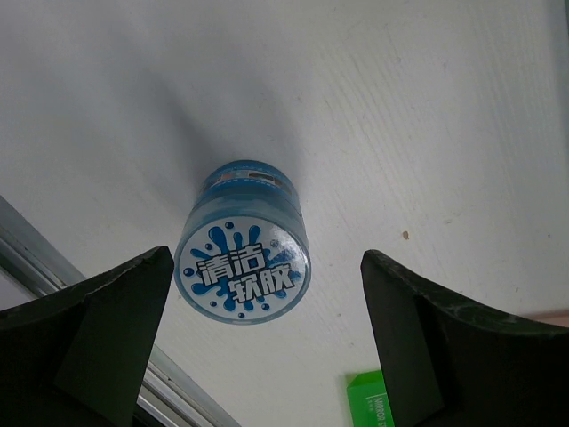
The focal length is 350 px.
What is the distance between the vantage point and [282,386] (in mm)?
302

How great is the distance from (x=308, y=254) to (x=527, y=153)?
0.158 meters

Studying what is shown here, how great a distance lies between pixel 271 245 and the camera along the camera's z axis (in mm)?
157

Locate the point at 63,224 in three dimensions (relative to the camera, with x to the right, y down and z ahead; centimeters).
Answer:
(-14.0, 0.5, 22.6)

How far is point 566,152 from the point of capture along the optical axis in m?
0.212

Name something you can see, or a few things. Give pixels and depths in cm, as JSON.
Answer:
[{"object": "blue gel jar", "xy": [243, 271], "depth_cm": 16.2}, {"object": "desk", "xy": [400, 107], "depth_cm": 19.7}]

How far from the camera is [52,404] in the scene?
0.075 metres

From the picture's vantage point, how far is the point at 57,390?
0.247 ft

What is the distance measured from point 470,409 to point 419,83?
0.560ft

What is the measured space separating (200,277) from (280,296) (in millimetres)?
39

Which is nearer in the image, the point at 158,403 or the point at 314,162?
the point at 314,162

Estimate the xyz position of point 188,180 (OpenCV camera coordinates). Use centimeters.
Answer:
(-5.5, -2.3, 21.4)

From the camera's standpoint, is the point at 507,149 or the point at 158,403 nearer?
the point at 507,149

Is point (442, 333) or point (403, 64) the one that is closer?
point (442, 333)

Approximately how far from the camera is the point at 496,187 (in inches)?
8.71

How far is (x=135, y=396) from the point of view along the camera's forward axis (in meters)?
0.117

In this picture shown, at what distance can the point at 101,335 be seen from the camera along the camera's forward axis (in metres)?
0.094

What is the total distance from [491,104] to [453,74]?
30mm
